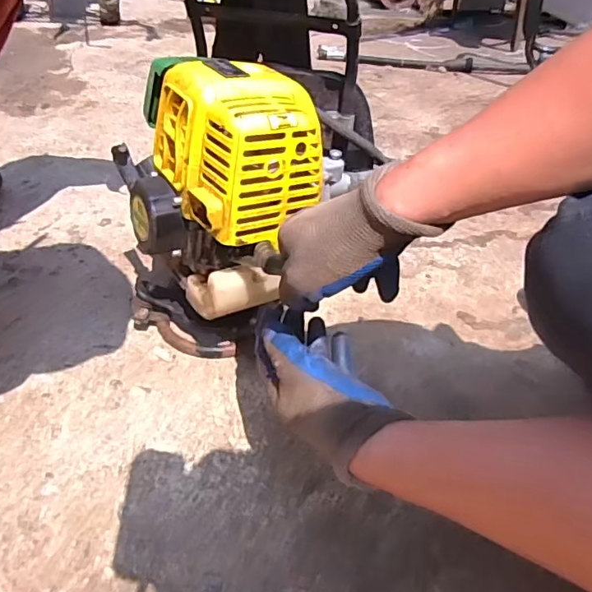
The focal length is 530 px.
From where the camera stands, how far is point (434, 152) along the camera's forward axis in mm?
309

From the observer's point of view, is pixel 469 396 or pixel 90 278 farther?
pixel 90 278

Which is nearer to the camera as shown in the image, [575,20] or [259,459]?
[259,459]

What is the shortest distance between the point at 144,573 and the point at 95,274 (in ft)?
1.297

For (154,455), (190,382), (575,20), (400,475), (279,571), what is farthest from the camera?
(575,20)

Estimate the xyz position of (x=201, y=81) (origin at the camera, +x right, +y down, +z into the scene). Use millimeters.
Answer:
(-84, -191, 447)

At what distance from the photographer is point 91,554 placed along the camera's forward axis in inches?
17.92

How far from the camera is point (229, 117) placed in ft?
1.398

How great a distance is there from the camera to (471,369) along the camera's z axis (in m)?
0.633

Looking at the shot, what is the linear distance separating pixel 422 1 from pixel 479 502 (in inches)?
81.44

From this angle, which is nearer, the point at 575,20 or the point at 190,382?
the point at 190,382

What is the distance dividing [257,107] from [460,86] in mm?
1169

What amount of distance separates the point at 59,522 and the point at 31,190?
0.605m

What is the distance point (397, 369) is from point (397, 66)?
1233 mm

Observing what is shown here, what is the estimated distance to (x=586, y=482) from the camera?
275 millimetres

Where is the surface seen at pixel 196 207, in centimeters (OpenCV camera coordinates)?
(-9.2, -8.3, 47.8)

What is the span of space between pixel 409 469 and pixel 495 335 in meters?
0.392

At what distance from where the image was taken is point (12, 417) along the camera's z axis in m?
0.538

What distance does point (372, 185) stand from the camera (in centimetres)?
33.5

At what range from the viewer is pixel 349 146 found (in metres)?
0.649

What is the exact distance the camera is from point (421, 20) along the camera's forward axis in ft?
6.163

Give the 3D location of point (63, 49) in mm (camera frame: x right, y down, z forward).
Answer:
(-717, -760, 1516)

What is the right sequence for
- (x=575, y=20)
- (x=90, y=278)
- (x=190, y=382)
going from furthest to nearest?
(x=575, y=20) > (x=90, y=278) > (x=190, y=382)
